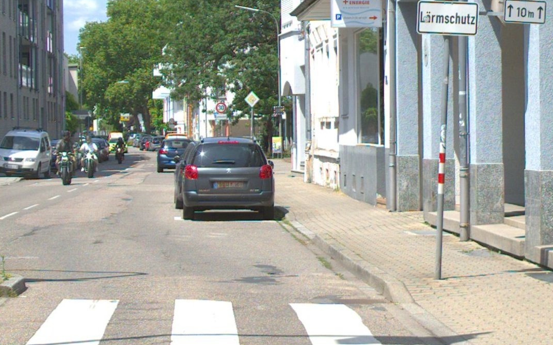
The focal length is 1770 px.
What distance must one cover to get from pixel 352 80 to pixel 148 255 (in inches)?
828

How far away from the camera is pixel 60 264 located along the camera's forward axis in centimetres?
2020

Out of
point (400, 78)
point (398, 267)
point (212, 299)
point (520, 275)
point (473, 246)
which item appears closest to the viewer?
point (212, 299)

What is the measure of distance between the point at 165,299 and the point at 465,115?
11.3 metres

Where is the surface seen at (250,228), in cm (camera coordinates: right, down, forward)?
(-43, 92, 2901)

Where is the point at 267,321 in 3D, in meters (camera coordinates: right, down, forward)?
(-0.08, 1.22, 14.63)

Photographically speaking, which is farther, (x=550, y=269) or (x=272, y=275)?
(x=272, y=275)

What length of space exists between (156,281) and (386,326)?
4.33 meters

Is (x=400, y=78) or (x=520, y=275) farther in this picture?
(x=400, y=78)

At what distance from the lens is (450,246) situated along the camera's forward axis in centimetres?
2277

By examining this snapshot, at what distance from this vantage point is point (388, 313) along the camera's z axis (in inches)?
608

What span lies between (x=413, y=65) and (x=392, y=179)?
3.19 m

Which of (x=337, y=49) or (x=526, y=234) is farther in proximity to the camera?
(x=337, y=49)

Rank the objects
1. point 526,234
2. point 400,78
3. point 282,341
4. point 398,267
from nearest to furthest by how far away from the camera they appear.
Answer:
point 282,341
point 398,267
point 526,234
point 400,78

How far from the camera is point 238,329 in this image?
13956 mm

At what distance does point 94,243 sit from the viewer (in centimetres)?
2459

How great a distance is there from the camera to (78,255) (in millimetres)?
22335

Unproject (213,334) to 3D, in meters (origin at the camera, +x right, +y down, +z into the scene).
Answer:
(-0.48, 1.24, 13.59)

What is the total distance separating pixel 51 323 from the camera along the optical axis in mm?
14199

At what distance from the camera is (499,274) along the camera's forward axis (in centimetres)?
1814

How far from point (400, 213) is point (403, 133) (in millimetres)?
1678

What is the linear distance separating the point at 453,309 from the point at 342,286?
2720 mm

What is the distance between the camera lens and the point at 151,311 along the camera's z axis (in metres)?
15.3
